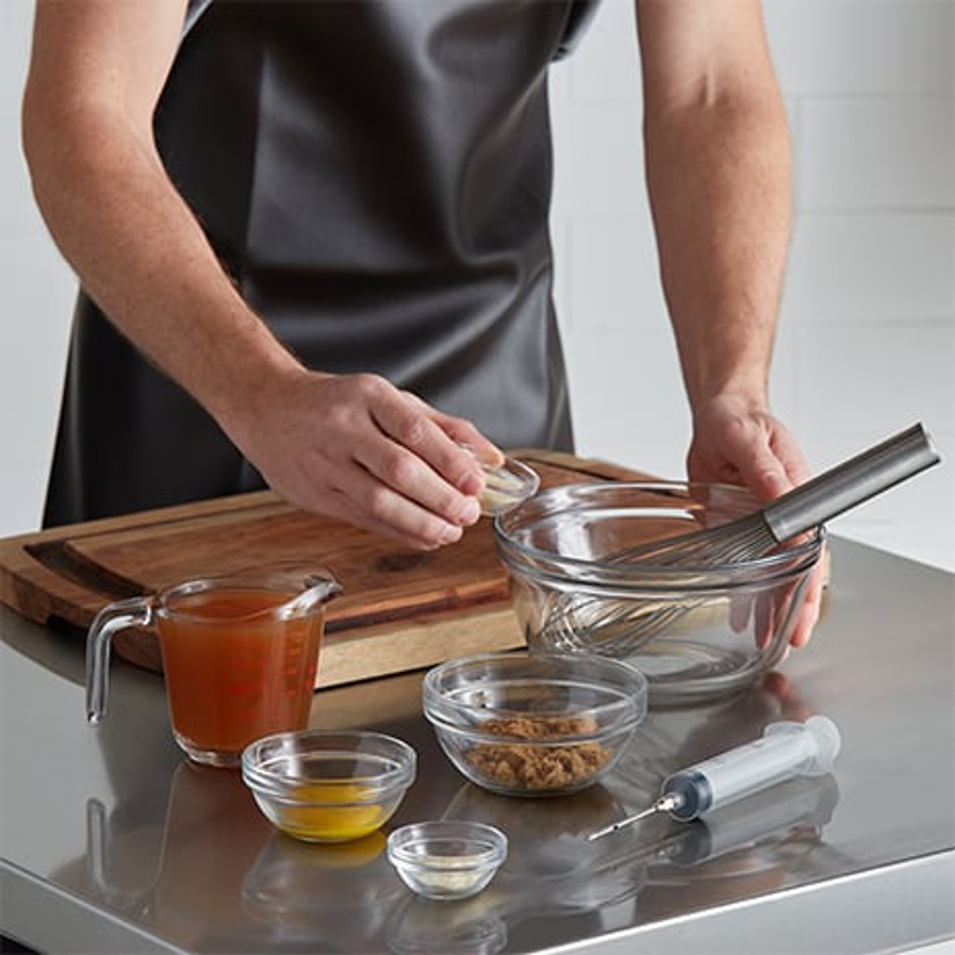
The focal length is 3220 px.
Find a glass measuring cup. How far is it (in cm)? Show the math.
Pixel: (224, 656)
Edge pixels: (87, 689), (323, 631)
Size in the image = √((323 - 87)² + (689 - 631)²) = 243 px
True size ≈ 13.9 cm
Distance from the camera = focal length × true size / size in the image = 3220 × 13.9 / 243 = 184.2 cm
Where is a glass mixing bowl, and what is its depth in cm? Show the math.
Pixel: (643, 594)
Edge pixels: (495, 537), (791, 623)
Size in the image = √((791 - 495)² + (623 - 537)²) = 308 px
True size ≈ 18.4 cm
Distance from the camera = focal length × true size / size in the image = 3220 × 18.4 / 308 = 192.4 cm
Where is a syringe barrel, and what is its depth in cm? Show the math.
Pixel: (754, 767)
Edge pixels: (666, 793), (836, 732)
Size in the image = √((836 - 666)² + (793 - 732)²) = 181 px
True size ≈ 10.2 cm
Distance from the camera = focal length × true size / size in the image = 3220 × 10.2 / 181 = 181.5 cm
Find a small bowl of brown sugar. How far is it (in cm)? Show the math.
Pixel: (535, 719)
Edge pixels: (426, 715), (641, 719)
Size in the image = √((641 - 426)² + (719 - 715)²) = 215 px
True size ≈ 12.0 cm
Distance from the camera = focal length × true size / size in the image = 3220 × 12.0 / 215 = 179.7 cm
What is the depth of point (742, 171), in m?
2.54
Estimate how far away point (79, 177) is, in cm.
217.3
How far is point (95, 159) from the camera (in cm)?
217.2
